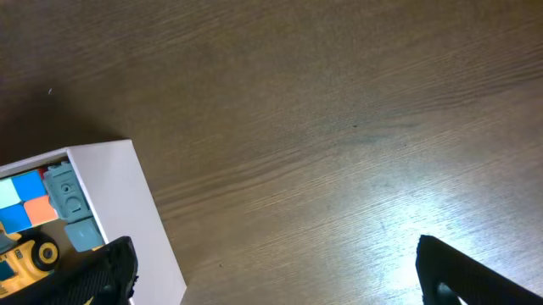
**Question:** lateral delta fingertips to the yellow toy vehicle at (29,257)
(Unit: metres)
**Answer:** left 0.242 m

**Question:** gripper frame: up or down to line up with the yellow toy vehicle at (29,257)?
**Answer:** down

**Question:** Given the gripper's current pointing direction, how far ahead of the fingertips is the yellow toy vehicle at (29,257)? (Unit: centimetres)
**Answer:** 13.2 cm

